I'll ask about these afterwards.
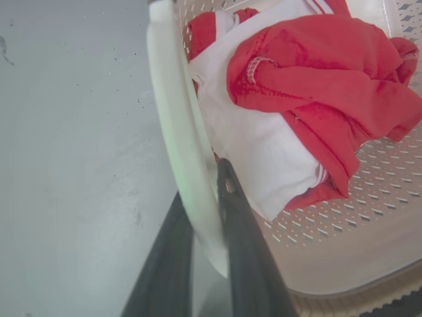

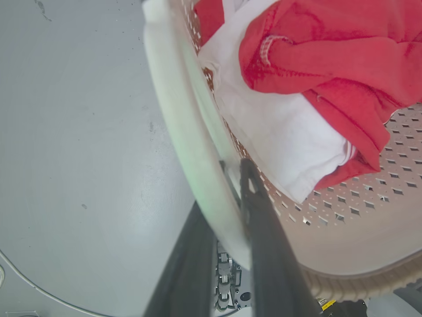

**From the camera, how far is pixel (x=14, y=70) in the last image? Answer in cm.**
42.3

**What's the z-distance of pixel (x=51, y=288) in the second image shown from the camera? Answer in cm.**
55.6

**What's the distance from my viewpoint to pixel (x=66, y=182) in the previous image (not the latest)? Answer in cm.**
28.8

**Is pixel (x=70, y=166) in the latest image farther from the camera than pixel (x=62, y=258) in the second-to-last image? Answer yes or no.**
yes

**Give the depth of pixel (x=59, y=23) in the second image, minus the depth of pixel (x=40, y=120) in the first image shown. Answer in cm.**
12.8

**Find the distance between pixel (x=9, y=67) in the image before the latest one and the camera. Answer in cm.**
25.7

